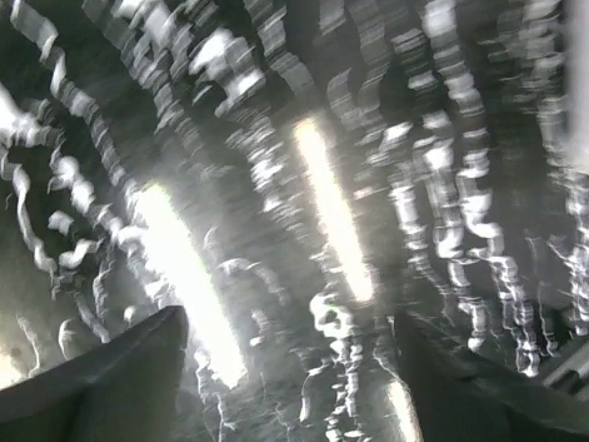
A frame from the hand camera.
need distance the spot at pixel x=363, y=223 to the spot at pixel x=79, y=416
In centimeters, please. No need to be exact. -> 32cm.
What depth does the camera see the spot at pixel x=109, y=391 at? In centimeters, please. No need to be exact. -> 8cm.
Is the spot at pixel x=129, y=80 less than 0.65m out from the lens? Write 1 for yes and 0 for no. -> 1
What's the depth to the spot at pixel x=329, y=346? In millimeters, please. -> 375mm.
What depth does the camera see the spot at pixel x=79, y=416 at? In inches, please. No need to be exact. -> 3in.
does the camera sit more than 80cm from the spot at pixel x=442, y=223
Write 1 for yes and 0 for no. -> 0
